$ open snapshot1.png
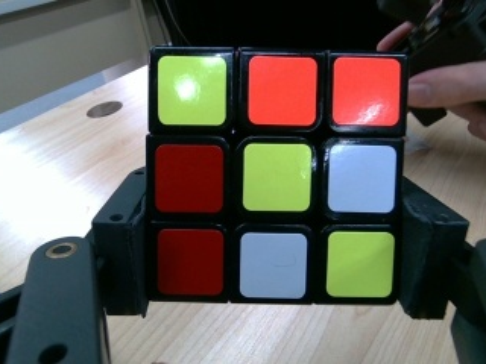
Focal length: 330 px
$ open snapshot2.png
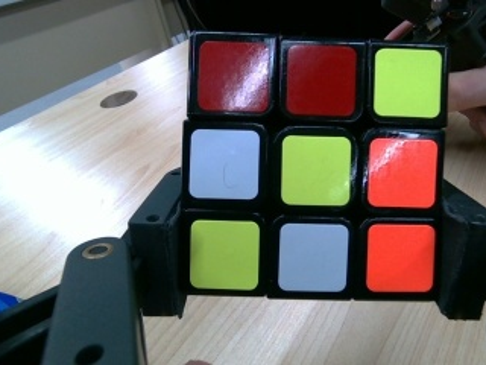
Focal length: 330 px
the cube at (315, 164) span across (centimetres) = 6.2
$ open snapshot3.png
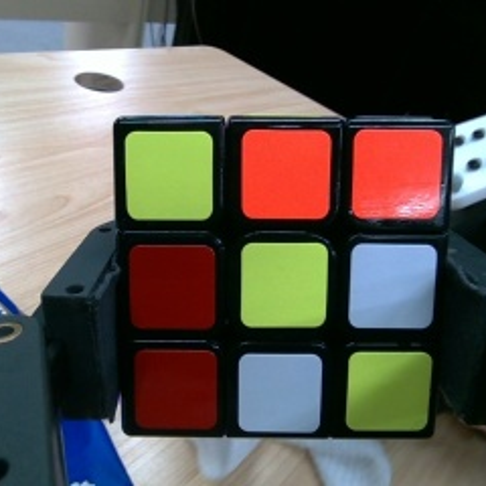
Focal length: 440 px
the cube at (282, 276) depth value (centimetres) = 8.3
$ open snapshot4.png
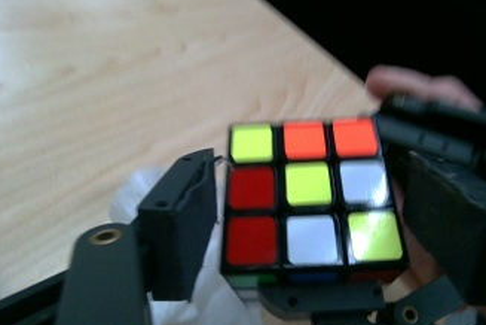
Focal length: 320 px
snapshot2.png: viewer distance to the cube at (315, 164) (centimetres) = 7.9
